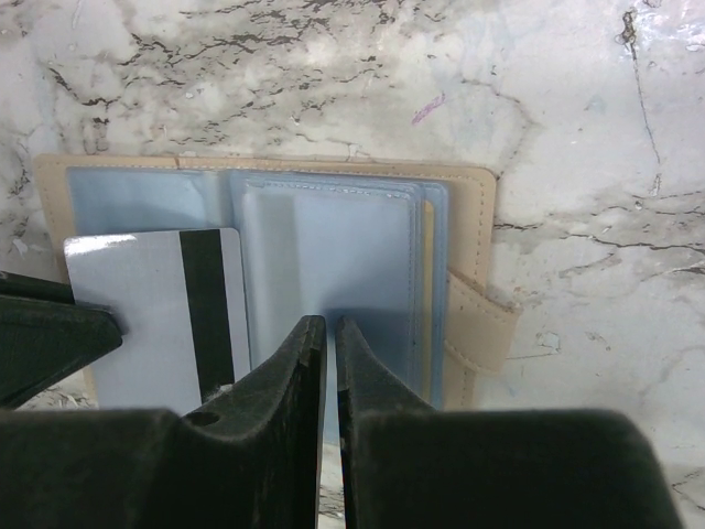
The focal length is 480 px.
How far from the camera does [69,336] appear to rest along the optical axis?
0.15 m

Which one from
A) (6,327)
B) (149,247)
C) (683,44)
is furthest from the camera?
(149,247)

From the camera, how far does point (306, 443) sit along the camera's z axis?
104 millimetres

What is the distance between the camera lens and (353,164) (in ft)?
0.47

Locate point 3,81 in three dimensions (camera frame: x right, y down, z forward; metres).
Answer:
(-0.132, -0.069, 0.178)

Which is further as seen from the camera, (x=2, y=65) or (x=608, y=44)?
(x=2, y=65)

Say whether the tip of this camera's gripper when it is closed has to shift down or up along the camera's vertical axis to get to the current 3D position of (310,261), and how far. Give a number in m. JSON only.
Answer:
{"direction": "up", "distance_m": 0.021}

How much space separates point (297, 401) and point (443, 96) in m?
0.09

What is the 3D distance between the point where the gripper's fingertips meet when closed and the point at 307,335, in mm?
26

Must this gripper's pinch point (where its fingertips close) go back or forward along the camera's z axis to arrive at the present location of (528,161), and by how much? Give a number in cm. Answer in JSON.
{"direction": "back", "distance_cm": 2.0}

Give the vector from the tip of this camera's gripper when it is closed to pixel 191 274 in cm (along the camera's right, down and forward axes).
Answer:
(-4.8, -1.6, 1.1)

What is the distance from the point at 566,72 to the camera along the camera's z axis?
12.0cm

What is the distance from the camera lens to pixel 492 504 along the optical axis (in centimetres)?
2.9

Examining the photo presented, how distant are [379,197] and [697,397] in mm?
107

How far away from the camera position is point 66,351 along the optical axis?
0.15 metres

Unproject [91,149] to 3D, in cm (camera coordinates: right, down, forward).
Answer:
(-9.6, -4.3, 17.4)

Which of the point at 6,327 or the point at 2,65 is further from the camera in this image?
the point at 2,65

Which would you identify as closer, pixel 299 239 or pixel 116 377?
pixel 299 239

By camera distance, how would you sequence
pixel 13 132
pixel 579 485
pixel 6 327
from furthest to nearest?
pixel 13 132, pixel 6 327, pixel 579 485

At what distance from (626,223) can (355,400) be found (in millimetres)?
91

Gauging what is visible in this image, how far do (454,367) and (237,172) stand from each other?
0.10 metres

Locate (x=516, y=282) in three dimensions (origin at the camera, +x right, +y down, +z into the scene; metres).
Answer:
(0.048, 0.005, 0.140)

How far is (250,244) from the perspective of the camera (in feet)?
0.52

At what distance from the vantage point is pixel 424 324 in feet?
0.49

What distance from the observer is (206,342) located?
169 millimetres

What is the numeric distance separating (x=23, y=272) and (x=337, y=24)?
175 millimetres
